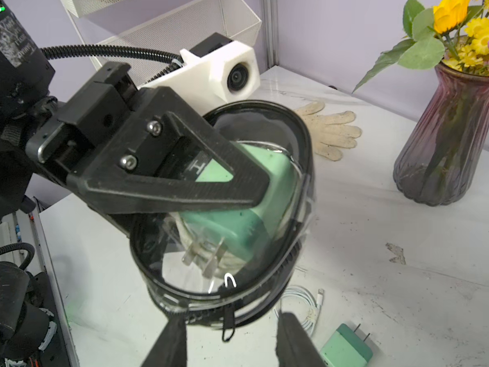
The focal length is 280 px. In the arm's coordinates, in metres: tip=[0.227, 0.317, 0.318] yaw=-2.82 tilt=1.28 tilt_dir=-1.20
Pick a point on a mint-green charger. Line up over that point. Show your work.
Mint-green charger: pixel (236, 226)
Where the gripper would land: below the picture
Gap right in the picture ≈ 0.005 m
Gap up in the picture ≈ 0.033 m
Picture right, in the arm's axes = (cos(yaw), sin(yaw)) = (cos(-2.82), sin(-2.82)) = (-0.949, -0.316)
Picture up, in the arm's axes = (-sin(yaw), cos(yaw)) = (0.316, -0.949)
Move = gap right × picture right + gap up × picture up = 0.005 × (-0.949, -0.316) + 0.033 × (0.316, -0.949) = (0.006, -0.033) m
Target = tip + move = (0.227, 0.317) + (0.006, -0.033) = (0.233, 0.284) m
Distance to move = √(0.006² + (-0.033)²) = 0.034 m
Lined up to begin with (within 0.02 m)? 0.034 ≥ 0.02, so no
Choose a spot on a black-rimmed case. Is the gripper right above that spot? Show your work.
Black-rimmed case: pixel (244, 273)
Where the gripper would land: below the picture
Gap right in the picture ≈ 0.006 m
Gap up in the picture ≈ 0.019 m
Picture right, in the arm's axes = (cos(yaw), sin(yaw)) = (cos(-2.82), sin(-2.82)) = (-0.949, -0.316)
Picture up, in the arm's axes = (-sin(yaw), cos(yaw)) = (0.316, -0.949)
Move = gap right × picture right + gap up × picture up = 0.006 × (-0.949, -0.316) + 0.019 × (0.316, -0.949) = (0.000, -0.020) m
Target = tip + move = (0.227, 0.317) + (0.000, -0.020) = (0.227, 0.297) m
Distance to move = √(0.000² + (-0.020)²) = 0.02000 m
Lined up (within 0.02 m)? 0.02000 ≥ 0.02, so no
